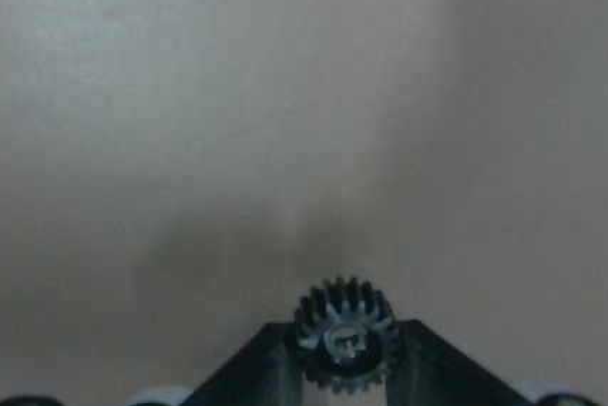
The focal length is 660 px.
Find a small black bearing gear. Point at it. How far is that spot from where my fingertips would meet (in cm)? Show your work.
Where the fingertips would meet: pixel (339, 346), depth ≈ 16.0 cm
Small black bearing gear: pixel (346, 328), depth ≈ 13.9 cm
Forward = object depth - fingertip depth = 13.9 - 16.0 = -2.1 cm
Right of the fingertips ≈ 0.0 cm
Down from the fingertips ≈ -1.1 cm
Distance = √(forward² + right² + down²) = √((-2.1)² + 0.0² + (-1.1)²) = 2.4 cm
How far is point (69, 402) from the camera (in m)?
0.161
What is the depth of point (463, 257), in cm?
15.5
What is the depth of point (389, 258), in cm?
15.5
